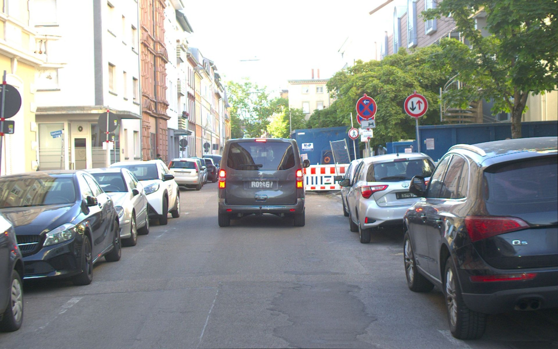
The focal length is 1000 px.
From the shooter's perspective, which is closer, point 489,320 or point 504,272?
point 504,272

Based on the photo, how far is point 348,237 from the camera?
1896 centimetres

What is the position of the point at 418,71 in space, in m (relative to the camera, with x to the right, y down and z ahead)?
(5.35, -3.72, 37.71)

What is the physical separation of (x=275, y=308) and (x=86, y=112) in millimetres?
32688

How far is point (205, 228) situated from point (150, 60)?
34.8m

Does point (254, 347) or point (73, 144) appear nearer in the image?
point (254, 347)

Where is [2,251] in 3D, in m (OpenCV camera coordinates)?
(-2.31, 0.67, 8.38)

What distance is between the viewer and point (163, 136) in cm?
6175

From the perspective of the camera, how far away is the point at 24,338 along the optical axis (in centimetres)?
906

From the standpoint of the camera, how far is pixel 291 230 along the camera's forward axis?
20.0 m

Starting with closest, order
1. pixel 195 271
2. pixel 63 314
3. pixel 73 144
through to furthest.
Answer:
pixel 63 314, pixel 195 271, pixel 73 144

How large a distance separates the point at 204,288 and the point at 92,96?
31.7m

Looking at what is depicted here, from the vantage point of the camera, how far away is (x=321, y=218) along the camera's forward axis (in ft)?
78.2

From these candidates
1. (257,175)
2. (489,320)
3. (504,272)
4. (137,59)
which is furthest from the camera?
(137,59)

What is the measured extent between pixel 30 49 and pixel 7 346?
19.0 m

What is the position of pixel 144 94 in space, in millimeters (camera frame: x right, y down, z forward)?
(-7170, -4082, 53596)

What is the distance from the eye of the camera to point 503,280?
25.5ft

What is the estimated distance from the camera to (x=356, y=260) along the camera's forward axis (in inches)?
580

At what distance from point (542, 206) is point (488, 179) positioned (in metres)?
0.59

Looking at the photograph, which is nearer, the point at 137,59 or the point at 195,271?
the point at 195,271

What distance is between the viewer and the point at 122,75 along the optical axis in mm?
46131

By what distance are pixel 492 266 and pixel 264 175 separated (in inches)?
501

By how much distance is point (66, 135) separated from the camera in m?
40.2
